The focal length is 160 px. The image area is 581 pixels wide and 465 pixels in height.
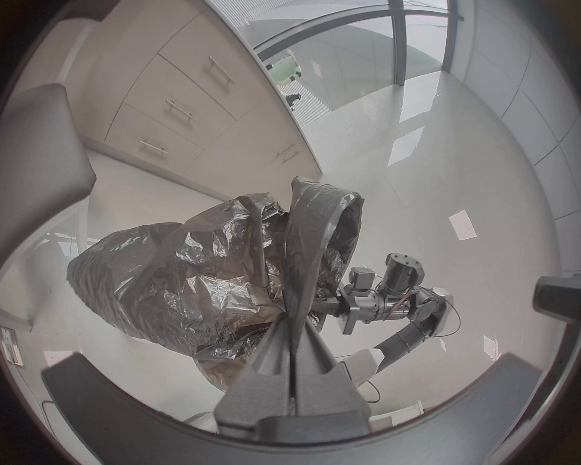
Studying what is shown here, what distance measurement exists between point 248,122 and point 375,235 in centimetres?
103.3

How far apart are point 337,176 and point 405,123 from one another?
2.680 feet

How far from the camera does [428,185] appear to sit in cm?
88.7

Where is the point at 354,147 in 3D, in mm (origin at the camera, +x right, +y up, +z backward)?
(537, 715, -1155)

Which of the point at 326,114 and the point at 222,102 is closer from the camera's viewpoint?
the point at 222,102

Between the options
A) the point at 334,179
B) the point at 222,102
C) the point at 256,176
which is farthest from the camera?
the point at 334,179

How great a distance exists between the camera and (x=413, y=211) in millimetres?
920

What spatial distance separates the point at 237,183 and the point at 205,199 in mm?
270

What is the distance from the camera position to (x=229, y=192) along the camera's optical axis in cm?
106.7

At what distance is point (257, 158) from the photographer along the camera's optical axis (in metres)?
0.878

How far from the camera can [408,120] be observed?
0.976 m

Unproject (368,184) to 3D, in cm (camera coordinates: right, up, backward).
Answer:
(59.2, 37.0, -107.9)

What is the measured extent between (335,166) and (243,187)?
0.751 m

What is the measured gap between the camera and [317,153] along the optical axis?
128.7 centimetres

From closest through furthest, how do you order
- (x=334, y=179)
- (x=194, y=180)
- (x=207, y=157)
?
1. (x=207, y=157)
2. (x=194, y=180)
3. (x=334, y=179)

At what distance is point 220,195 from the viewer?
43.75 inches

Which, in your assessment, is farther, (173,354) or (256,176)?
(256,176)

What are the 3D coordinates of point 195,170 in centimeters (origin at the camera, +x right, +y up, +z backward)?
(-53.1, 35.4, -76.7)

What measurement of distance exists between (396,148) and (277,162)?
3.110ft

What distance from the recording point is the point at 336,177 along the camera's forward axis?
1.189 metres

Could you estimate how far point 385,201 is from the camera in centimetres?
101.4

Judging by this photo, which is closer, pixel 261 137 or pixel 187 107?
pixel 187 107

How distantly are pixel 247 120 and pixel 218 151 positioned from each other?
22.9 centimetres
